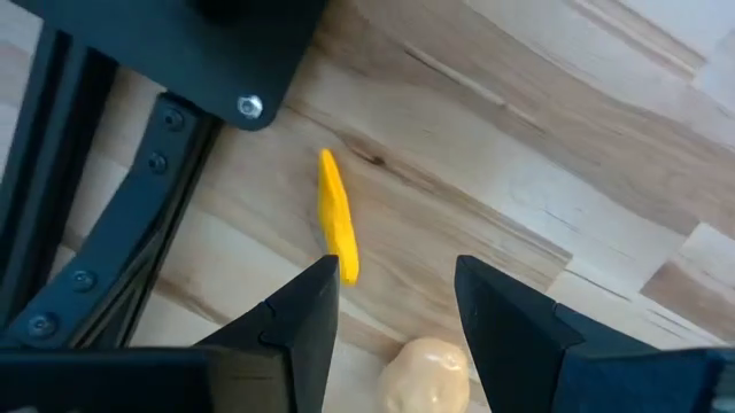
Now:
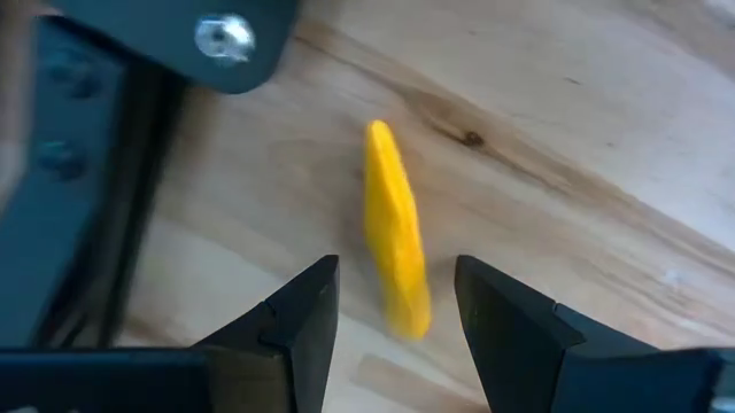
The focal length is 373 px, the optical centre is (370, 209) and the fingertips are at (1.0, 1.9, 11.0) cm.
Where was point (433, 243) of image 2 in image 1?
[356, 220]
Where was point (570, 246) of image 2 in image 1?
[438, 225]
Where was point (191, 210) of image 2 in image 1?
[213, 200]
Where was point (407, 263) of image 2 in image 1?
[342, 232]
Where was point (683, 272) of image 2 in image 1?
[505, 242]
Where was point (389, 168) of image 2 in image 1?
[332, 176]
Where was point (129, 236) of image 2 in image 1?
[175, 214]
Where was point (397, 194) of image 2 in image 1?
[337, 192]
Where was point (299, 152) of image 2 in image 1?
[281, 166]
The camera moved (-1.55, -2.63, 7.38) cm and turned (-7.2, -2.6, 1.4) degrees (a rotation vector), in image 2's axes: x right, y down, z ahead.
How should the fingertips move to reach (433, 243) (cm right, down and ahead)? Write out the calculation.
In image 1: (356, 220)
Lens distortion: small
With the camera's turn undone = (356, 220) rotated by (7.2, 2.6, -1.4) degrees = (373, 173)
Shift in y = 173 − 243 = -70 px
Pixels from centre = 173 − 209 = -36 px
Depth = (focal length × move down − pixels from centre × move ahead) ÷ shift = (373 × (-2.63) − (-36) × 7.38) ÷ (-70) = (-980.99 − (-265.68)) ÷ (-70) = -715.31 ÷ (-70) = 10.2 cm
Right of the camera = (x − centre x) × depth ÷ focal length = (433 − 370) × 10.2 ÷ 373 = 1.7 cm
Down from the camera = (y − centre y) × depth ÷ focal length = (243 − 209) × 10.2 ÷ 373 = 0.9 cm
Offset = (right, down, depth) − fingertips = (1.7, 0.9, 10.2) − (1.0, 1.9, 11.0) = (0.7, -1.0, -0.8) cm
Would closing now pinch that exact spot? maybe
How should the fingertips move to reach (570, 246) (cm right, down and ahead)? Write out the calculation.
In image 1: (438, 225)
Lens distortion: small
With the camera's turn undone = (438, 225) rotated by (7.2, 2.6, -1.4) degrees = (456, 176)
Shift in x = 456 − 570 = -114 px
Pixels from centre = 456 − 370 = 86 px
Depth = (focal length × move right − pixels from centre × move ahead) ÷ shift = (373 × (-1.55) − 86 × 7.38) ÷ (-114) = (-578.15 − 634.68) ÷ (-114) = -1212.83 ÷ (-114) = 10.6 cm
Right of the camera = (x − centre x) × depth ÷ focal length = (570 − 370) × 10.6 ÷ 373 = 5.7 cm
Down from the camera = (y − centre y) × depth ÷ focal length = (246 − 209) × 10.6 ÷ 373 = 1.1 cm
Offset = (right, down, depth) − fingertips = (5.7, 1.1, 10.6) − (1.0, 1.9, 11.0) = (4.7, -0.8, -0.4) cm
Would closing now pinch that exact spot? maybe
